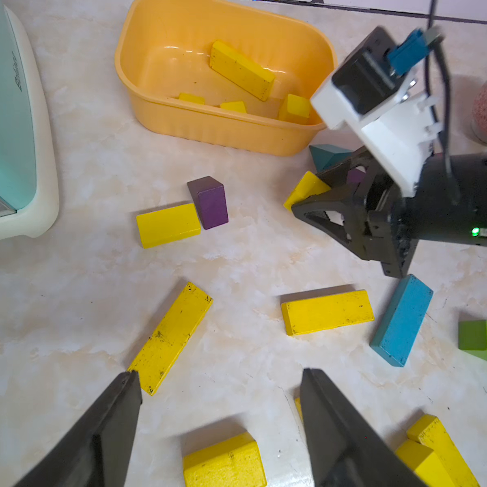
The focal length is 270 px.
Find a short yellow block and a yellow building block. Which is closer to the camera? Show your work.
Short yellow block: pixel (243, 72), depth ≈ 34.9 cm
Yellow building block: pixel (156, 357), depth ≈ 23.2 cm
Compare the depths: 23.2 < 34.9
Answer: yellow building block
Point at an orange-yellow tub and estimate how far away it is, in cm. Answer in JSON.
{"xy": [170, 33], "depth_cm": 35.5}
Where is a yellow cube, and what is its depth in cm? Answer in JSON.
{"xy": [294, 108], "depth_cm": 33.2}
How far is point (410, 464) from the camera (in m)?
0.227
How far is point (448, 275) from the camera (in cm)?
32.4
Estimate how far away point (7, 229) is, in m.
0.231
